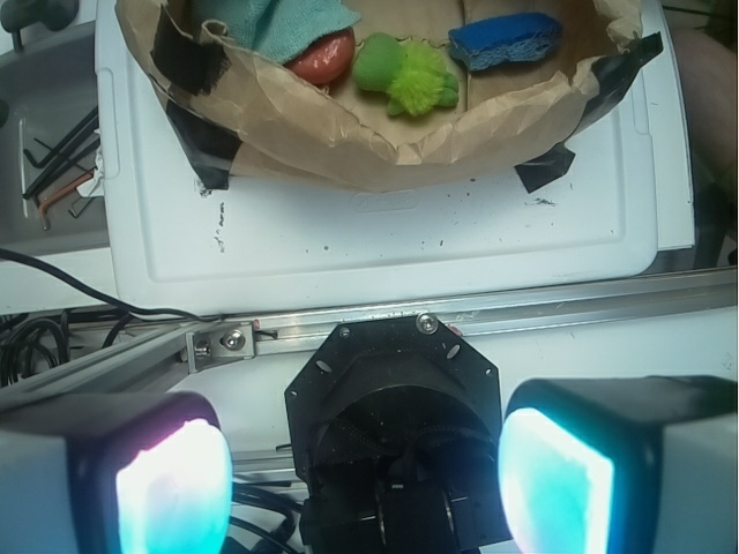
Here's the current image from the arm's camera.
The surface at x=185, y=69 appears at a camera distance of 15cm.
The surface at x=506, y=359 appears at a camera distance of 26cm.
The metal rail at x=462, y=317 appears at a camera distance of 26cm.
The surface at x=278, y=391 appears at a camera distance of 28cm.
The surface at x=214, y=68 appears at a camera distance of 15cm.
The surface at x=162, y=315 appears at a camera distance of 28cm.
